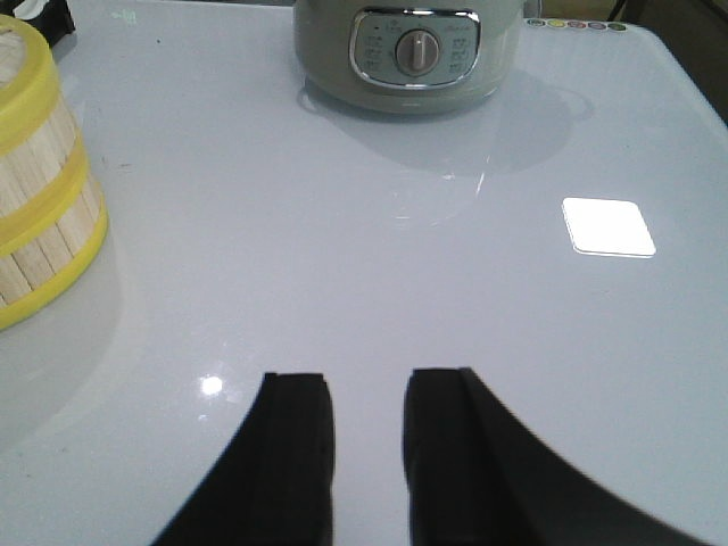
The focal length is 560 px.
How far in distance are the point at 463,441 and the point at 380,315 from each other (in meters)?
0.301

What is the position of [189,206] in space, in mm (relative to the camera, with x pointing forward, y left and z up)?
(484, 148, 46)

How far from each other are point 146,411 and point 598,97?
1.896 feet

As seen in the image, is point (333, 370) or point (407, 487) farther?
point (333, 370)

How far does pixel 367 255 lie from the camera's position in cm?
44.0

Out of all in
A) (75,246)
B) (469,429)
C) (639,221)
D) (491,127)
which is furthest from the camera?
(491,127)

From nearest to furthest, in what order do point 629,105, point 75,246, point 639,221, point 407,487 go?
point 407,487 → point 75,246 → point 639,221 → point 629,105

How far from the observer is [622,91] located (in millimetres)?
660

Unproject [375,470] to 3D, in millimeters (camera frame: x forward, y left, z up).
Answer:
(322, -9, -120)

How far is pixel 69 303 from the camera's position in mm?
405

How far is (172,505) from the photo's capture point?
0.308 meters

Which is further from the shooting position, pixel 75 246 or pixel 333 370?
pixel 75 246

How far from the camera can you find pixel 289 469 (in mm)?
84

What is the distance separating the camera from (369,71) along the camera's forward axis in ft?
1.757

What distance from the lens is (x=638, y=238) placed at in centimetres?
47.5

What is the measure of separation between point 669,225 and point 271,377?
475 mm

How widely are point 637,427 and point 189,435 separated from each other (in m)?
0.274

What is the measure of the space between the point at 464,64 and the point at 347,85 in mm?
116

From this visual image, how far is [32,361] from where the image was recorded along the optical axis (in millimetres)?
369

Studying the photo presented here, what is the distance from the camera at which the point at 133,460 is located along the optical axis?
1.064ft

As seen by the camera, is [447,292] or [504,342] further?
[447,292]

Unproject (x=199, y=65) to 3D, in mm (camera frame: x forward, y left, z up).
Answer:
(668, 191, 230)

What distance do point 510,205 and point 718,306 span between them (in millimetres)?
175
